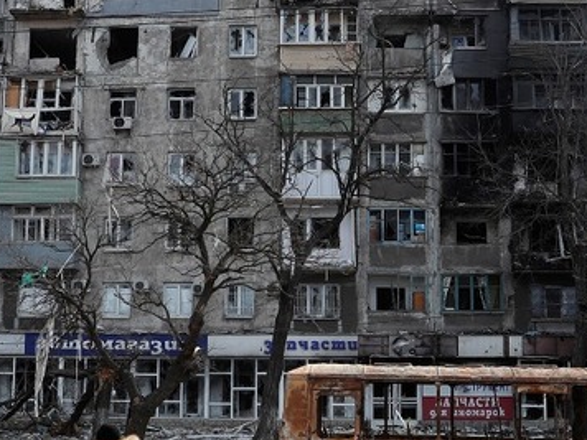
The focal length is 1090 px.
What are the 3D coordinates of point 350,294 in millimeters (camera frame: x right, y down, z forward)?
(2257, 2981, 44113)

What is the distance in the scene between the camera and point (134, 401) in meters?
24.7

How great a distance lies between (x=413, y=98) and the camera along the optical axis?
46.0 m

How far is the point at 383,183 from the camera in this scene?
4505cm

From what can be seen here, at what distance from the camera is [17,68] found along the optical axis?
149ft

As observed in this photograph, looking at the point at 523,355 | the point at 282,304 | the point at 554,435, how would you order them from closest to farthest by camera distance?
the point at 554,435 < the point at 282,304 < the point at 523,355

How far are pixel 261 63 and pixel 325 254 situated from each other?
876cm

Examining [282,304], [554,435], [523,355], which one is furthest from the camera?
[523,355]

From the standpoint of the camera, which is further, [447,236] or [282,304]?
[447,236]

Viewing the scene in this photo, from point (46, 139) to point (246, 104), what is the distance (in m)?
8.45

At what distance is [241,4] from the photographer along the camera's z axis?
46503 mm

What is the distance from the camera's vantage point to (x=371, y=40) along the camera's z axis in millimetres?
46457

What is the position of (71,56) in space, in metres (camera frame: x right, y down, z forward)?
(-9.67, -7.14, 47.14)

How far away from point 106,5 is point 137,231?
991cm

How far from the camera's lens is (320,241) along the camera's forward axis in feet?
105

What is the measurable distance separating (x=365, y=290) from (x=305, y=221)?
3.67 m

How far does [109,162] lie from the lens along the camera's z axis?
147ft

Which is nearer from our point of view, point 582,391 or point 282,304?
point 582,391

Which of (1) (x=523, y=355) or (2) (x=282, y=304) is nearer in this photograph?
(2) (x=282, y=304)

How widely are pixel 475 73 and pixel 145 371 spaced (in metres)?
18.4

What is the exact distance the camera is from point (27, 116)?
44.7 meters

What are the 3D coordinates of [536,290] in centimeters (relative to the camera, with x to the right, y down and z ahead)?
(966, 285, 4468)

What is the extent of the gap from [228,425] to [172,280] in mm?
6315
